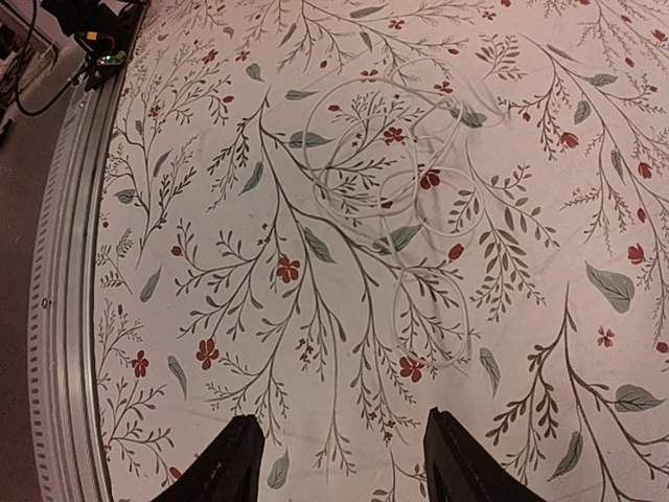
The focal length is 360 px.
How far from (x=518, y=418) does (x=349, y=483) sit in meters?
0.091

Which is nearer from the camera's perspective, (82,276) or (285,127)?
(285,127)

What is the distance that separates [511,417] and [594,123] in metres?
0.179

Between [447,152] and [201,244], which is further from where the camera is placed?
[201,244]

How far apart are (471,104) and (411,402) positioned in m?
0.178

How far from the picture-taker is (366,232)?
0.197 meters

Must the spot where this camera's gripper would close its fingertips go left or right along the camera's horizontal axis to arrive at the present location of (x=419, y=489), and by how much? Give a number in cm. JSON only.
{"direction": "right", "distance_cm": 4.0}

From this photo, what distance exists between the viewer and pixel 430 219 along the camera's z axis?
188 mm

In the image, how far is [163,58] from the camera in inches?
13.35

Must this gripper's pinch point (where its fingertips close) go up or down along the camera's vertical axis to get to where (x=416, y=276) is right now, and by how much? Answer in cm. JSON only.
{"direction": "up", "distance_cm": 3.8}

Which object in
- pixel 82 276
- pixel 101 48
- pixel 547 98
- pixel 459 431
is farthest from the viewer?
pixel 101 48

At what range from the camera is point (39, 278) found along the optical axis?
29.1 cm

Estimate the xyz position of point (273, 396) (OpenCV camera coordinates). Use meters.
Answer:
(-0.035, 0.082, 0.184)

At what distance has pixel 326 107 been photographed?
23.5cm

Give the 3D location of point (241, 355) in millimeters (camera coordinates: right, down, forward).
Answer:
(-55, 62, 197)

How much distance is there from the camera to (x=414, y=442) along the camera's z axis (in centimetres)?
15.5

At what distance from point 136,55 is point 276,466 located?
482 mm

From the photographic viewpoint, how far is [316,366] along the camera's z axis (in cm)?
18.2

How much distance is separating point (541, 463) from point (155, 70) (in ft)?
1.569

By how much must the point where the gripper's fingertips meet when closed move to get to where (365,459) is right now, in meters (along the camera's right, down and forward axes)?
(0.014, 0.054, 0.065)

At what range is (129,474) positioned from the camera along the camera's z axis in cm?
19.4

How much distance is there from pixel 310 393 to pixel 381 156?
0.142m

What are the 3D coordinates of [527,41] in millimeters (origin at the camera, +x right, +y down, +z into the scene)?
(140, -152, 205)

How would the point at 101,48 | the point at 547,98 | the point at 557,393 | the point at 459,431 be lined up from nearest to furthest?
the point at 459,431 < the point at 557,393 < the point at 547,98 < the point at 101,48

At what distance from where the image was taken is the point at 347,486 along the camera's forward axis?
15.6 centimetres

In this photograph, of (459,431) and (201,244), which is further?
(201,244)

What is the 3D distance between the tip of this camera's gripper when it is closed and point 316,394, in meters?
0.088
